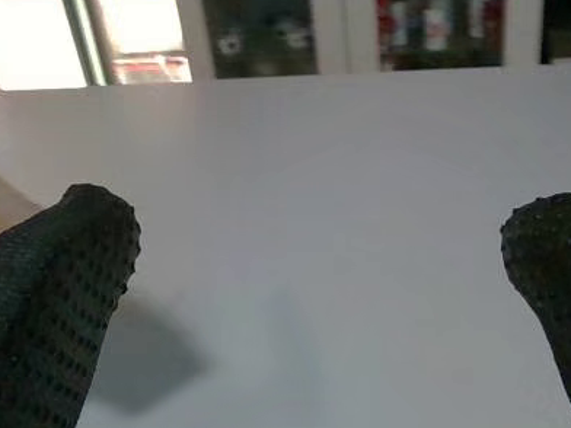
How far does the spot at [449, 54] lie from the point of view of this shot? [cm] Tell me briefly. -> 104 centimeters or so.
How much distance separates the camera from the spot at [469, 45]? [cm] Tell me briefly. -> Around 102 centimeters.
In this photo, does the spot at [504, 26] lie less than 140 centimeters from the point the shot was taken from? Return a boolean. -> true
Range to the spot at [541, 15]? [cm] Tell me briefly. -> It's about 94 centimeters away.
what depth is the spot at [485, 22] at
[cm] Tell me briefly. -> The camera is 99 centimeters from the spot at [485, 22].
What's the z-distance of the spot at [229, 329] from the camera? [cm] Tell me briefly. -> Approximately 27 centimeters.
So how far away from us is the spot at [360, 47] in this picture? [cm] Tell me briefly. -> It's roughly 106 centimeters from the lens.
